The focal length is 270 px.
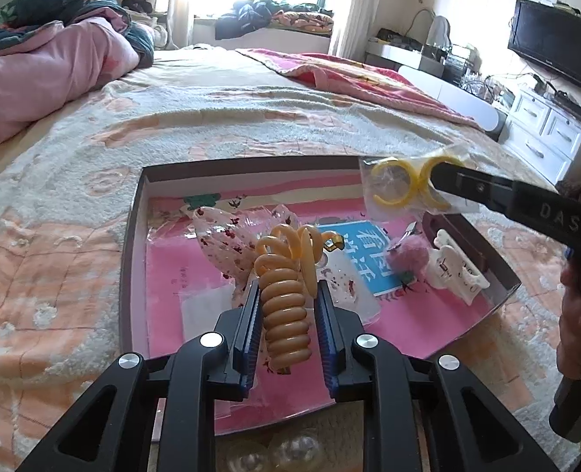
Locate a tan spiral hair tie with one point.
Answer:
(285,295)

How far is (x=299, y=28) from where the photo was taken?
6.961ft

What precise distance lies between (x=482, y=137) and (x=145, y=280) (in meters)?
1.074

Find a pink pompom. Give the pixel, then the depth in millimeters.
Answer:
(409, 255), 201 millimeters

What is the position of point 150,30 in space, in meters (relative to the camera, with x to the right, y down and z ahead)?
(-0.614, -0.897, 0.815)

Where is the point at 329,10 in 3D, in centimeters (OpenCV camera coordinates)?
(42.2, -234.6, 209.4)

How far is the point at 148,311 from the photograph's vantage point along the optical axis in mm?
158

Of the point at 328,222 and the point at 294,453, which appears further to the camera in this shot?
the point at 328,222

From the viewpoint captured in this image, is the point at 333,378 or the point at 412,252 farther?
the point at 412,252

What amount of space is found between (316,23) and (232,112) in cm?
259.2

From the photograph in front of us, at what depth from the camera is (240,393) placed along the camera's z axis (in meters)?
0.068

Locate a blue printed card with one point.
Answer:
[370, 247]

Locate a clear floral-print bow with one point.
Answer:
(221, 238)

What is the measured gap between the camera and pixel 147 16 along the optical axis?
1394 mm

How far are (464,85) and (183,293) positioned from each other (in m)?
2.397

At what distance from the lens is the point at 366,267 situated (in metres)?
0.220

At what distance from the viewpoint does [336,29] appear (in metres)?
2.144

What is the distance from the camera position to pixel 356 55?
2339 mm

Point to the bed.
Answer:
(46,208)

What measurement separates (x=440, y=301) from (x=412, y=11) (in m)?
3.319

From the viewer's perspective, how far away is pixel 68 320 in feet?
0.456

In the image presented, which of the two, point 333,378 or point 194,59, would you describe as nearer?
point 333,378
